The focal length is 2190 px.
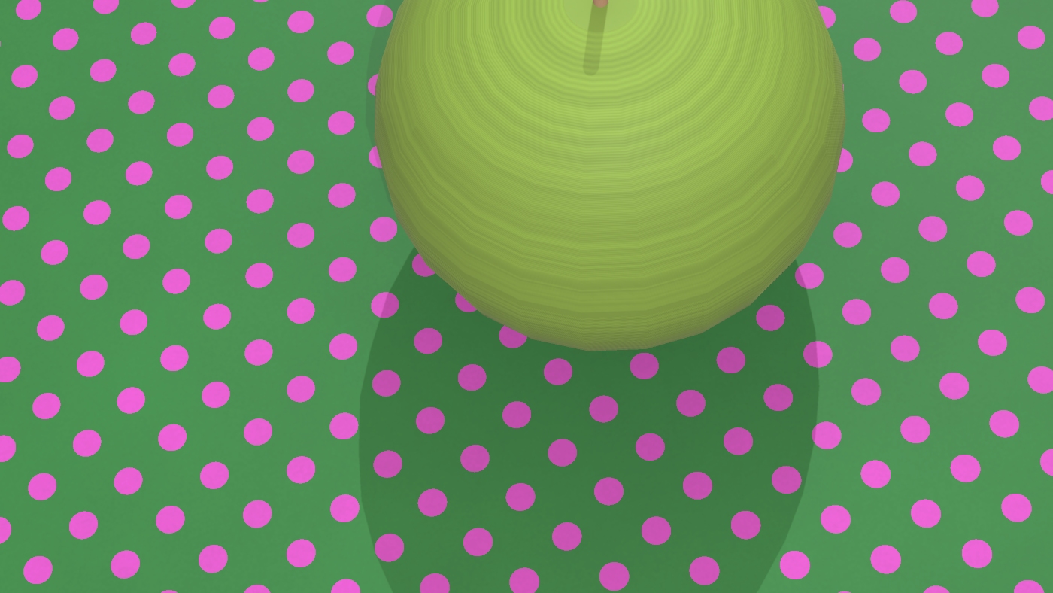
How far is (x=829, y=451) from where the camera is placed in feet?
1.28

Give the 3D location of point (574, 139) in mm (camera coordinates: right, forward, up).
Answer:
(7, 342, 24)

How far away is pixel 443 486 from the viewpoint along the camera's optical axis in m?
0.39

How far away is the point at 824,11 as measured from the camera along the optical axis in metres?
0.43

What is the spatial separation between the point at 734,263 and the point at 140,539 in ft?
0.39

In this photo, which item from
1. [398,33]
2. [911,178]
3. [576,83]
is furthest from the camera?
[911,178]

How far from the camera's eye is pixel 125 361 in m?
0.41

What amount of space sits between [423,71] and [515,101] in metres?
0.02

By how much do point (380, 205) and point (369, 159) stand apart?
10mm

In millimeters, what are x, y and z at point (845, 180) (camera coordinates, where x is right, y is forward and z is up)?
(60, 413, 22)

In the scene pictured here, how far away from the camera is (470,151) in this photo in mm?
348

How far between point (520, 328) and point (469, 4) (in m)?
0.06

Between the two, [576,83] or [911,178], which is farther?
[911,178]

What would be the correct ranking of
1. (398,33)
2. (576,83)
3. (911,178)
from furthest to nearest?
(911,178) > (398,33) > (576,83)

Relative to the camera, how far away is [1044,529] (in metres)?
0.38

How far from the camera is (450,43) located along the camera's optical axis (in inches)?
13.84

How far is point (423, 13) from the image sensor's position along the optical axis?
0.36 metres

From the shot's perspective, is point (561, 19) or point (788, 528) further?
point (788, 528)

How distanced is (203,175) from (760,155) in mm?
125

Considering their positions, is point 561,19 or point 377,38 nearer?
point 561,19

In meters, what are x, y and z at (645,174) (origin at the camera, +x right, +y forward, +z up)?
(0.019, 0.342, 0.019)

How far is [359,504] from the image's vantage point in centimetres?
39.3

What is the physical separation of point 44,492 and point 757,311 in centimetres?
13.4
